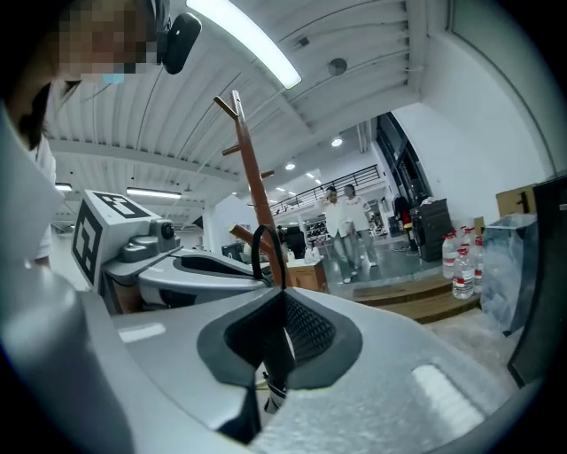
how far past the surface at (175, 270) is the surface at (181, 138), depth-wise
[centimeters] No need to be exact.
137
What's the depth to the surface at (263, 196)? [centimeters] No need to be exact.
26
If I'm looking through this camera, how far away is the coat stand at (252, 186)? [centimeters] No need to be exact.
27
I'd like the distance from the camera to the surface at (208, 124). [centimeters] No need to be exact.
142
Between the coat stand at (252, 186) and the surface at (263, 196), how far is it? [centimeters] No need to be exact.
3
